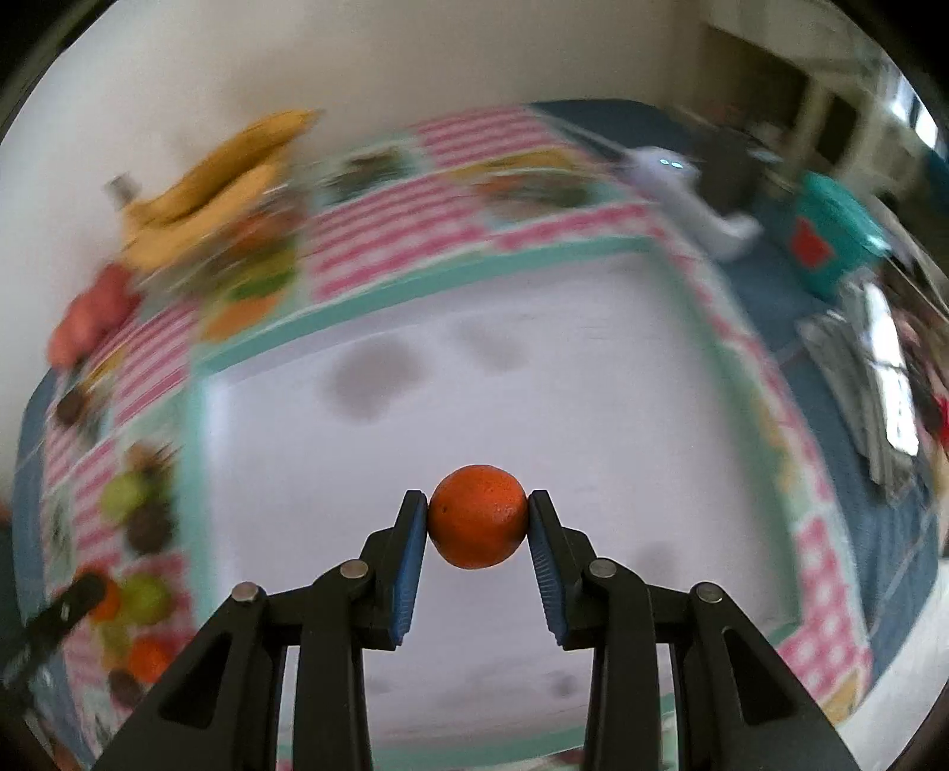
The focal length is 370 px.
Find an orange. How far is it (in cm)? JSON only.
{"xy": [479, 504], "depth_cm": 10.0}
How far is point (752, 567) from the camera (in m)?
0.135
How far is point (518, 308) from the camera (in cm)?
20.1
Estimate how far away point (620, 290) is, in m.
0.198
